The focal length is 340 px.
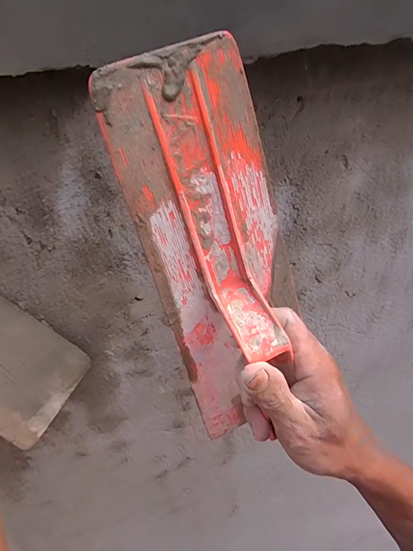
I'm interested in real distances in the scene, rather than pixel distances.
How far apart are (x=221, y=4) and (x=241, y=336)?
0.201 metres

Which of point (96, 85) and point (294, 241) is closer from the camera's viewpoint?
point (96, 85)

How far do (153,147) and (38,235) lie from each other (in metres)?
0.169

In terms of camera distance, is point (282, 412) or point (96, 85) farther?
point (282, 412)

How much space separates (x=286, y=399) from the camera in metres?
0.212

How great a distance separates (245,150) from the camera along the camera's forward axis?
21.1 cm

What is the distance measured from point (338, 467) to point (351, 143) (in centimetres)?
25.3

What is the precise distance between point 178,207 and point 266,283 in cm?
9.4

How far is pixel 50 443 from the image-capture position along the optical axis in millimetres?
468

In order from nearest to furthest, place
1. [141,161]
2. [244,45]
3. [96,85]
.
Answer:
[96,85] → [141,161] → [244,45]

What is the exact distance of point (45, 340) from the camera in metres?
0.334

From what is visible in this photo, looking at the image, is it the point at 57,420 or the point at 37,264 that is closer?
the point at 37,264

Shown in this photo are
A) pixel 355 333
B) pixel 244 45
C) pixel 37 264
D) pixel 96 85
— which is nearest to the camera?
pixel 96 85

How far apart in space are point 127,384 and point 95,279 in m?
0.162

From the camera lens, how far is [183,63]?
179 millimetres

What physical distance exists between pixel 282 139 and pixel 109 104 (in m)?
0.159

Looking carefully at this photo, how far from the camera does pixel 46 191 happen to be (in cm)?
28.5

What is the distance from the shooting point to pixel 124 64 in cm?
17.1

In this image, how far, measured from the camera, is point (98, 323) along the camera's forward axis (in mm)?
366

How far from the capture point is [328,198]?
0.320 meters

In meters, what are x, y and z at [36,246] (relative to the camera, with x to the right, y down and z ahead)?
(-0.154, -0.026, 0.311)

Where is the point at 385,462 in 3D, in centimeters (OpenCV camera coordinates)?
(12.6, 13.2, 24.1)

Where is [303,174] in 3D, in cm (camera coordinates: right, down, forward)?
(8.6, -8.9, 30.4)
